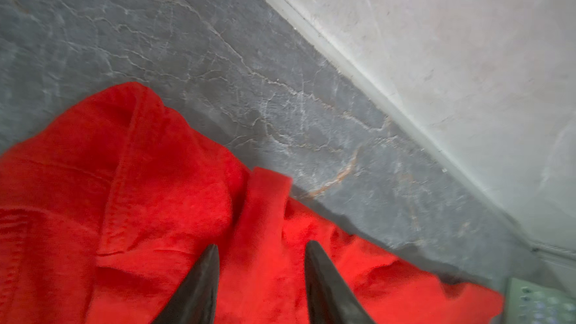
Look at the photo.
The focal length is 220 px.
> Distance and direction, both horizontal and vertical, from the gripper's aim to the cloth seen at (85, 227)? Reply in plain English.
To face the cloth seen at (85, 227) head-on, the hand should translate 83 mm left and 4 mm up.
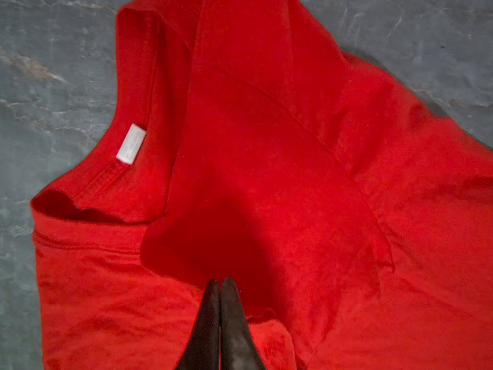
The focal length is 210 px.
> Distance and direction, both horizontal and vertical, from the gripper's aim to the red cloth seen at (298, 182)? Reply in plain English.
To face the red cloth seen at (298, 182) head-on, the hand should translate 61 mm right and 13 mm up.
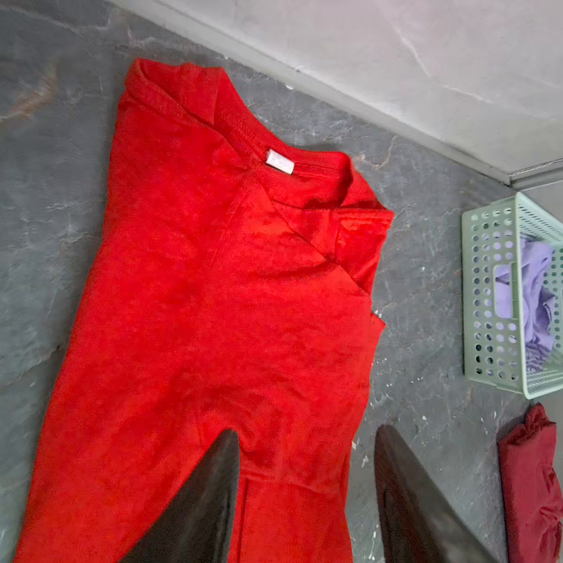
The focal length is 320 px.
> Distance and direction, both horizontal and vertical, from the gripper's aim to the white label seen at (278, 161)? Reply in plain English.
To face the white label seen at (278, 161) head-on, the hand should translate 23 mm left and 42 mm up.
